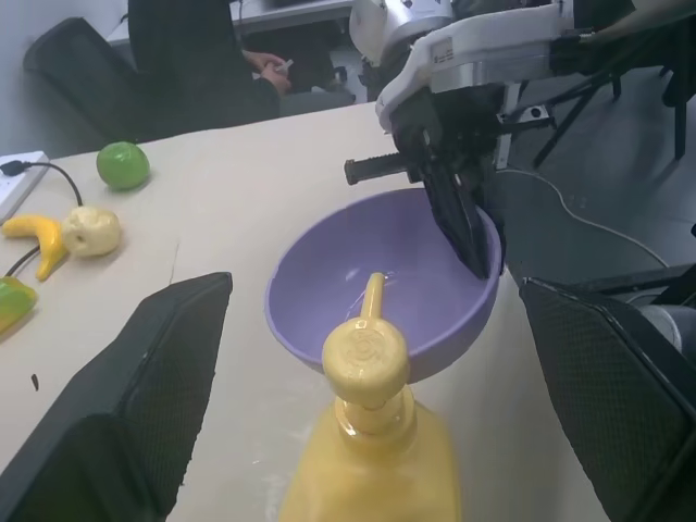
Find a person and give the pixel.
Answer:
(219, 56)

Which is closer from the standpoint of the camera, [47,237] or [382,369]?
[382,369]

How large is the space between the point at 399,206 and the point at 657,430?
22.0cm

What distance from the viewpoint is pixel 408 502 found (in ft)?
0.506

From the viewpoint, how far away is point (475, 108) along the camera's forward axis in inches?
9.13

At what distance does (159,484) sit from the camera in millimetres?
65

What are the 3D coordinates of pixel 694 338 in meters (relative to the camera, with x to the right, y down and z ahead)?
(0.337, 0.075, 0.410)

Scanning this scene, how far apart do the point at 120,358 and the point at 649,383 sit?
78mm

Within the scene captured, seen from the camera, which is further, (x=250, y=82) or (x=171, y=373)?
(x=250, y=82)

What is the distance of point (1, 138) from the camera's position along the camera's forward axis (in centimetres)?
68.5

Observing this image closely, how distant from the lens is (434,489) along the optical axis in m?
0.156

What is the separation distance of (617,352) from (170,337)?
0.071 m

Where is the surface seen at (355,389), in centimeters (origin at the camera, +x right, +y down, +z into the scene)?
(0.2, 4.2, 14.0)

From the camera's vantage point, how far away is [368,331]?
15.0 centimetres

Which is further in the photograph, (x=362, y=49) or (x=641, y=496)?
(x=362, y=49)

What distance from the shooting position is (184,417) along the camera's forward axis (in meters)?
0.071

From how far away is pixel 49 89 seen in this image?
0.837m

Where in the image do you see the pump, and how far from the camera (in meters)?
(367, 352), 0.144 meters

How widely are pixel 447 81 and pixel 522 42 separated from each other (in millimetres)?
33
